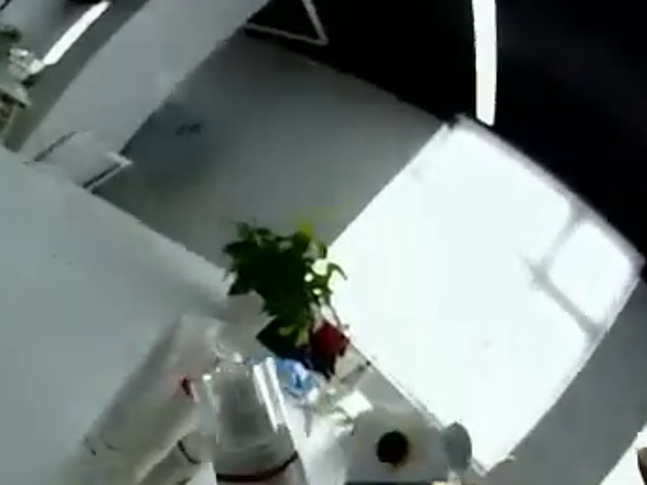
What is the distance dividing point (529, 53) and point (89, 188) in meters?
2.558

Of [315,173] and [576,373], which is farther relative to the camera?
[315,173]

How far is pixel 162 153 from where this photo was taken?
3.289 meters

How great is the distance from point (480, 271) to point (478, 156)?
32.95 inches

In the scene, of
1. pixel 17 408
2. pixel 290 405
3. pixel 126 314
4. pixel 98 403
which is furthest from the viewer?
pixel 290 405

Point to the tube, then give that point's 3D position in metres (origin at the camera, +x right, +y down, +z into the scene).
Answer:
(151,397), at (-0.131, 0.117, 0.266)

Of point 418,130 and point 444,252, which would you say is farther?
point 418,130

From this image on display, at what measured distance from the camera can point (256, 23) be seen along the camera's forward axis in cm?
356.5

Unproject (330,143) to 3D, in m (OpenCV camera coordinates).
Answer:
(0.066, -0.748, 2.955)

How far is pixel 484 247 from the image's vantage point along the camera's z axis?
8.008 feet

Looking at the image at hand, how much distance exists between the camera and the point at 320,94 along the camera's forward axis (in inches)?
123.65

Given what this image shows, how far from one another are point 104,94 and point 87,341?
2.557m

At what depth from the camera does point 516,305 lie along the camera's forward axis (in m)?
2.262

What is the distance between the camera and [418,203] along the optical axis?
265.0 cm

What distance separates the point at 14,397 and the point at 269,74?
11.554ft

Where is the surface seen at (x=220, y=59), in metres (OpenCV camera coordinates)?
(-0.925, -1.877, 3.598)

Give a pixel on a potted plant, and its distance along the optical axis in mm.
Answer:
[281, 275], 1080 mm

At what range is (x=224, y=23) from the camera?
2.705m

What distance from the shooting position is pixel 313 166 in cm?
291.6
